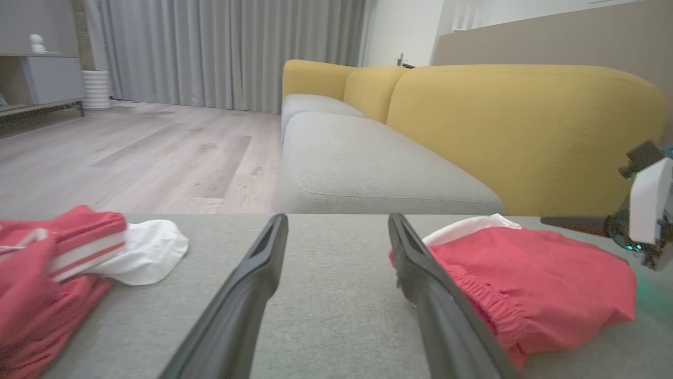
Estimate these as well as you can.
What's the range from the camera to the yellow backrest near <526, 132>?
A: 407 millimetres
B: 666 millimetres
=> B
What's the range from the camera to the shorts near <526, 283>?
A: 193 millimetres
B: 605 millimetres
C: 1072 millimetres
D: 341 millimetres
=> A
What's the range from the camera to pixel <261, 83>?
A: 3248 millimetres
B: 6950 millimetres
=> A
